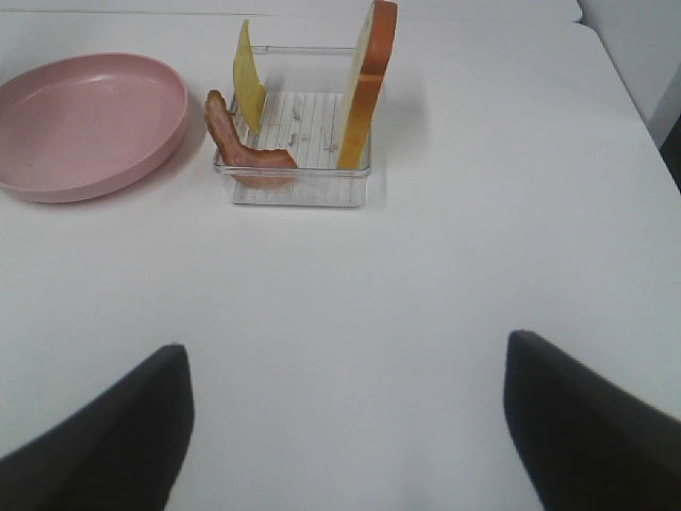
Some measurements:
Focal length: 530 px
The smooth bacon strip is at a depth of 45.0 cm.
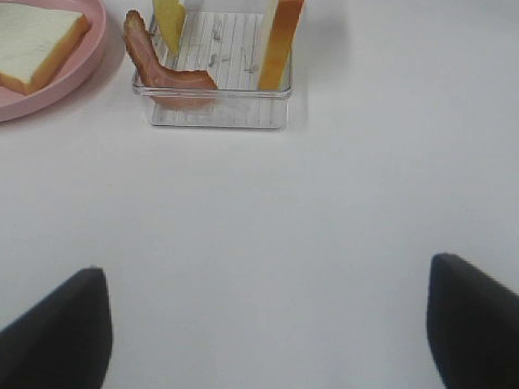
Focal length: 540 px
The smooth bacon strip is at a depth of 44.9 cm.
